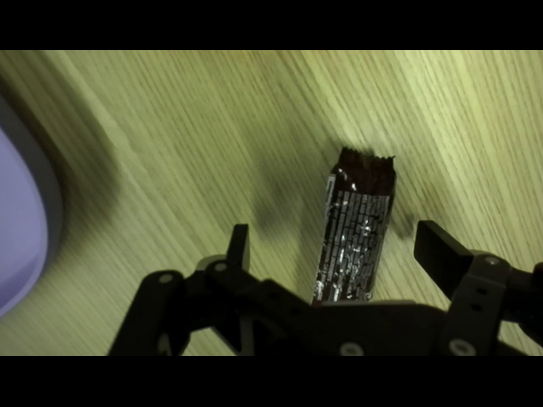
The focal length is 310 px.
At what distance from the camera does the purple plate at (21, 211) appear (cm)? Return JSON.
{"answer_cm": 17}
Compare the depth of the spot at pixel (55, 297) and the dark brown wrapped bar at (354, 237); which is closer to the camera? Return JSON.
{"answer": "dark brown wrapped bar at (354, 237)"}
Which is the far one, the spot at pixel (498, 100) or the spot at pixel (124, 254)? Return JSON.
{"answer": "spot at pixel (124, 254)"}
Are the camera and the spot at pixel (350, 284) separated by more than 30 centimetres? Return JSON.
{"answer": false}
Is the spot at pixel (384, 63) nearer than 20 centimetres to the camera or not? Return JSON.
{"answer": true}
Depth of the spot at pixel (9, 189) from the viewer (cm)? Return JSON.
{"answer_cm": 17}
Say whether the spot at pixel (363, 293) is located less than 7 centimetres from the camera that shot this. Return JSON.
{"answer": false}
